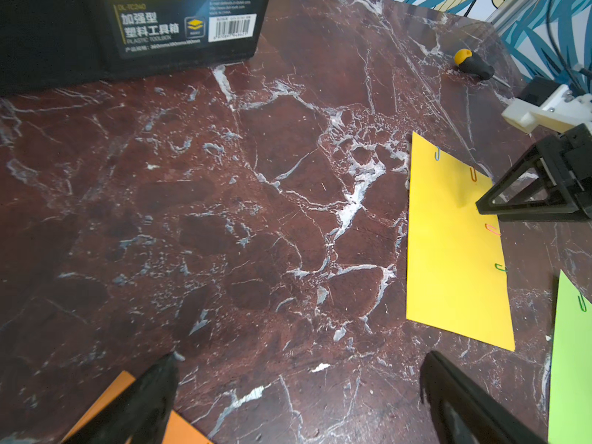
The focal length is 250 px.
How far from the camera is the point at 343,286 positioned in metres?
0.215

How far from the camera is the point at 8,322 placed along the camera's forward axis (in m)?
0.137

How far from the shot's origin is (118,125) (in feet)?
0.618

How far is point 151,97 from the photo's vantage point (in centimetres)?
20.4

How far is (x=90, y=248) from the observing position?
16.0 cm

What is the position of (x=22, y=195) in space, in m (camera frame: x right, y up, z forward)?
(-0.167, 0.015, 0.155)

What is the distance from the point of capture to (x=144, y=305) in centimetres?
16.0

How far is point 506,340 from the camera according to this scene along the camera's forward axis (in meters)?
0.265

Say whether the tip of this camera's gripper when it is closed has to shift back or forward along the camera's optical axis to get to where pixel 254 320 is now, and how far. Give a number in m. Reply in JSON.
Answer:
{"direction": "forward", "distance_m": 0.085}

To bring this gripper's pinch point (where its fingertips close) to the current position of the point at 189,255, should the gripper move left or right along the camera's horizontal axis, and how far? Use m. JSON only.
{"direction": "left", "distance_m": 0.078}

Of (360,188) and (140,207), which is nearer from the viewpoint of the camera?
(140,207)

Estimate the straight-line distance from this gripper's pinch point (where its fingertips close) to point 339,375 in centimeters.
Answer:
11.7

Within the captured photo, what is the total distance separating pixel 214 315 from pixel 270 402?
0.067 m

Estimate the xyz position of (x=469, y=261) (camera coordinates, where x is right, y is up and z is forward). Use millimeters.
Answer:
(200, -42, 282)

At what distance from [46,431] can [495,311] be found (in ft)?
1.240

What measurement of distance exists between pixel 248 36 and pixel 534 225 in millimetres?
441

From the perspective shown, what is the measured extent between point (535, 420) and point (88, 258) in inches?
16.36

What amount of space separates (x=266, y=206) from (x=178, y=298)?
92mm

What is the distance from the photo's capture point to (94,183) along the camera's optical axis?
17.1 centimetres

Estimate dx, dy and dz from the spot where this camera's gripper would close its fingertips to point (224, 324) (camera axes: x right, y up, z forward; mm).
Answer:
(-51, -16, 78)

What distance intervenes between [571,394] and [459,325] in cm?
17.3

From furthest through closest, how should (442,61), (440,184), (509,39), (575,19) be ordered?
(509,39)
(575,19)
(442,61)
(440,184)

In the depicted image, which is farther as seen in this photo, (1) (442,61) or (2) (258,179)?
(1) (442,61)

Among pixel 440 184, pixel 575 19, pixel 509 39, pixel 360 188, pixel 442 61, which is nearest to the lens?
pixel 360 188

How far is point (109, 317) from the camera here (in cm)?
15.2

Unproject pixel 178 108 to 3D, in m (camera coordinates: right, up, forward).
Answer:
(-0.098, 0.088, 0.209)

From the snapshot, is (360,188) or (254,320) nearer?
(254,320)
